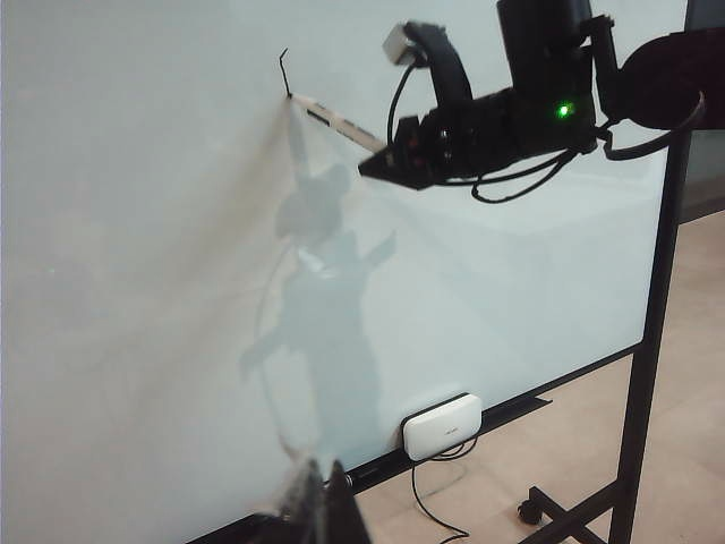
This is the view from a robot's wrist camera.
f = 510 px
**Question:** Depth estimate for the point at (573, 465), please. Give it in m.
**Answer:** 1.610 meters.

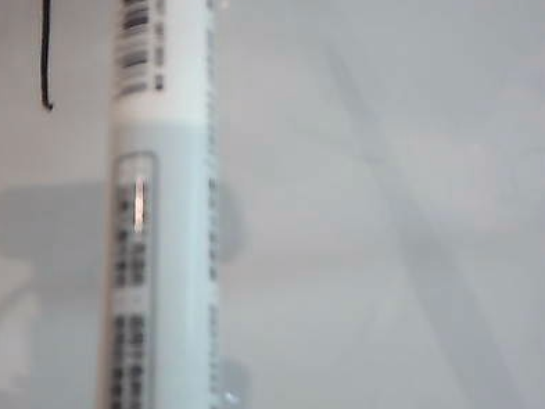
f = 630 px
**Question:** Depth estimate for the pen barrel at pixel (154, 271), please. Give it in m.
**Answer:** 0.084 meters.

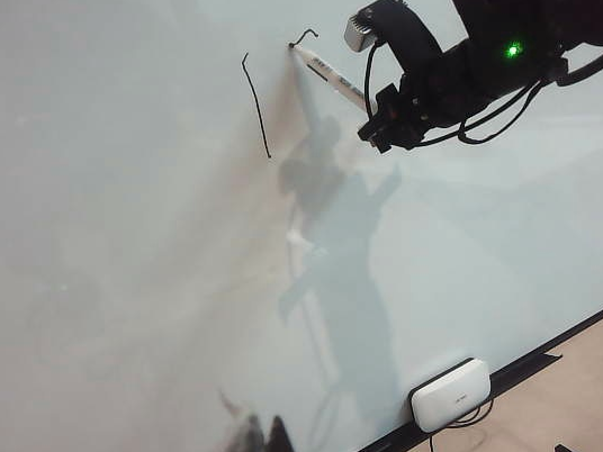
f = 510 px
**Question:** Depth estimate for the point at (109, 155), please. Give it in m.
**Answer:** 0.490 meters.

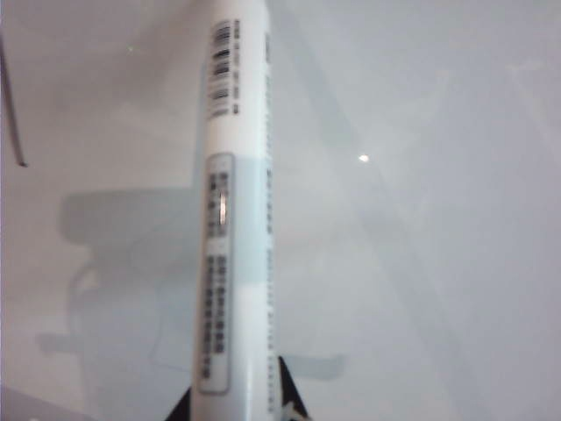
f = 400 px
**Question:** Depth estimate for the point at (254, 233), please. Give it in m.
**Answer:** 0.082 meters.

